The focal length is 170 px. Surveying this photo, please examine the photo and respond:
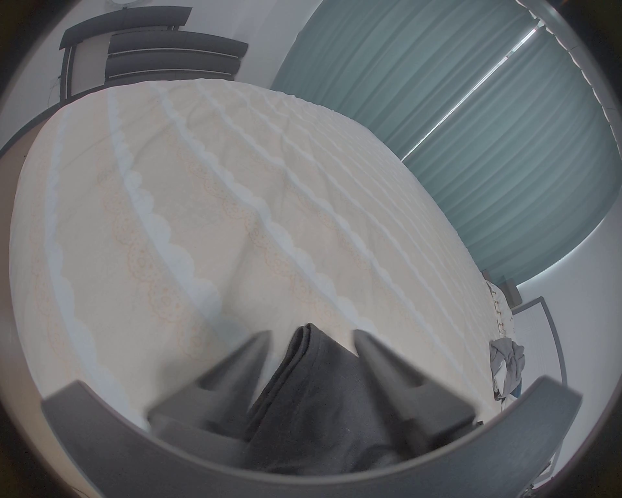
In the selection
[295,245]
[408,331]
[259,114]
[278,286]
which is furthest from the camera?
[259,114]

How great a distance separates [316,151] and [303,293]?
0.833 feet

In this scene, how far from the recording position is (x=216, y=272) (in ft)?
0.32

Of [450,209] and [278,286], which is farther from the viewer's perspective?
[450,209]

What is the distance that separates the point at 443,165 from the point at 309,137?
4.547 ft

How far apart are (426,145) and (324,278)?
1.55 metres

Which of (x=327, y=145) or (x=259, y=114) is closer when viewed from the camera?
(x=259, y=114)

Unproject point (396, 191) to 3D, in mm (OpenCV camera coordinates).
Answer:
(239, -158, 420)

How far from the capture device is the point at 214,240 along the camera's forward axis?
107mm

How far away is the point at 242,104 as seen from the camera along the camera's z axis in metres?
0.23

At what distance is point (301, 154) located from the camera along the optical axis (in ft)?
0.77

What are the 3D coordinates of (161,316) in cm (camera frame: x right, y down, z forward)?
(-8.0, 3.7, 6.9)

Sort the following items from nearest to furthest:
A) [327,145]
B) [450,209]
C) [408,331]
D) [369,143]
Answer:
[408,331] < [327,145] < [369,143] < [450,209]

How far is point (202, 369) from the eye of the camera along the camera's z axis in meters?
0.07

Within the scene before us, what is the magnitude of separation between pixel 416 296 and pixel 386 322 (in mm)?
92

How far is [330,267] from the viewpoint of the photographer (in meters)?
0.15

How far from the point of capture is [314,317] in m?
0.12

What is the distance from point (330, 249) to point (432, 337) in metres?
0.20

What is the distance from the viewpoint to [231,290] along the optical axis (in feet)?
0.32

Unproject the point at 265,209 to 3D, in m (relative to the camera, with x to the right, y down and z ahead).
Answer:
(-0.039, -0.035, 0.145)

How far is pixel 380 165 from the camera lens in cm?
49.3

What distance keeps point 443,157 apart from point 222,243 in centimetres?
160.7

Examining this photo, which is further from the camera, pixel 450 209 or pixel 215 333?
pixel 450 209
